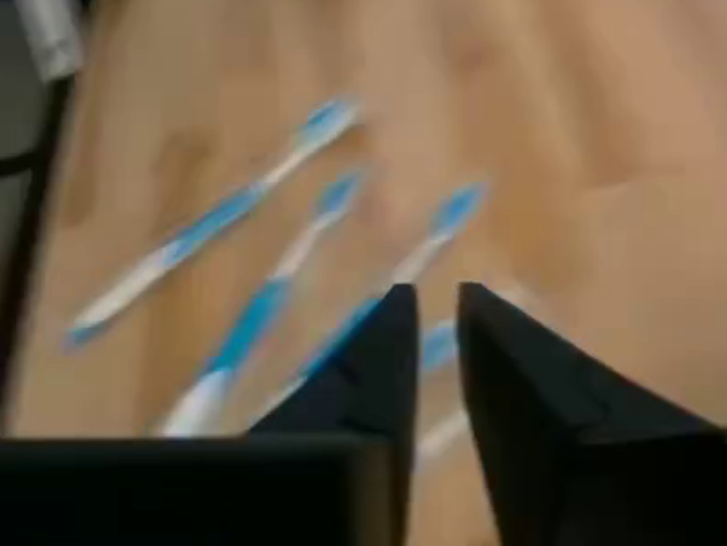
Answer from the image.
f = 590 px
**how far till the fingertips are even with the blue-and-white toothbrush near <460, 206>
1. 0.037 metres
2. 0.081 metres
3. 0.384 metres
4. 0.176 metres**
4

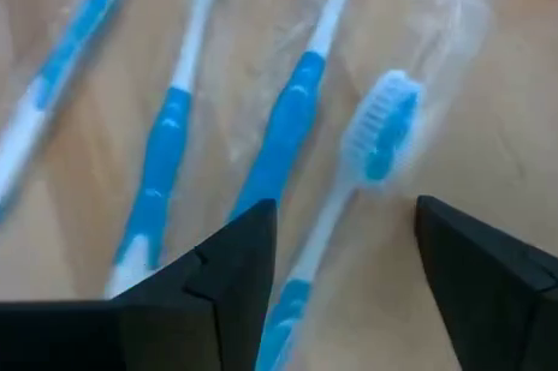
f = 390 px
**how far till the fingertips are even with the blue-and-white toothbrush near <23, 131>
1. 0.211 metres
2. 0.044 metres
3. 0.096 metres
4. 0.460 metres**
2

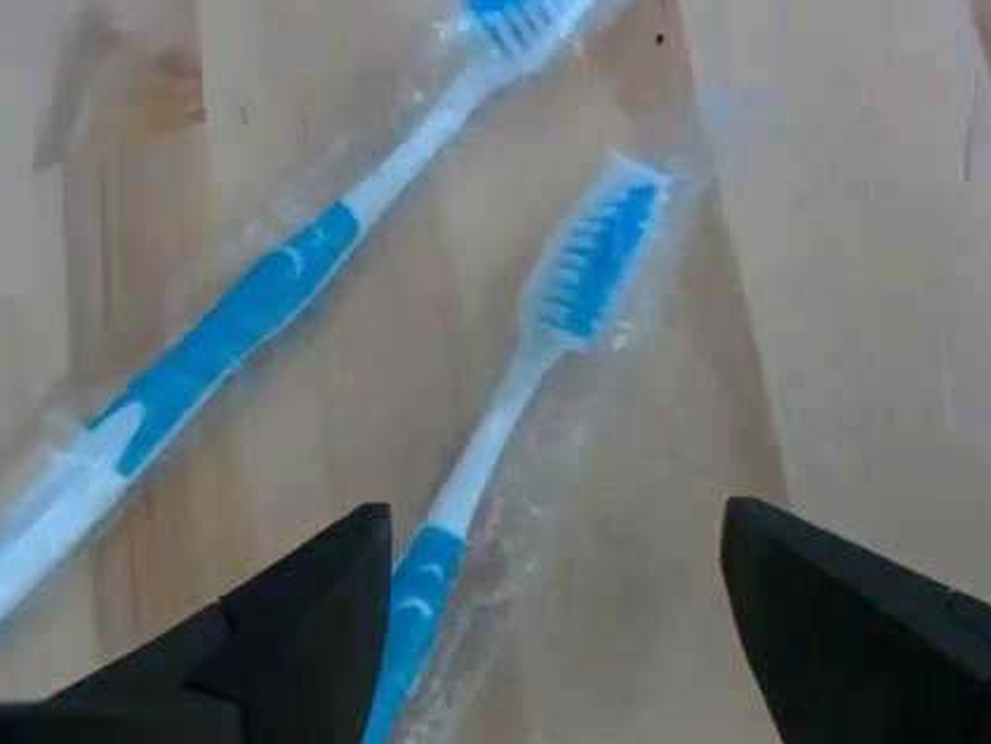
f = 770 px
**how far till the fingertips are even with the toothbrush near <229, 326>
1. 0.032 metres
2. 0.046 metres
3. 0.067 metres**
1

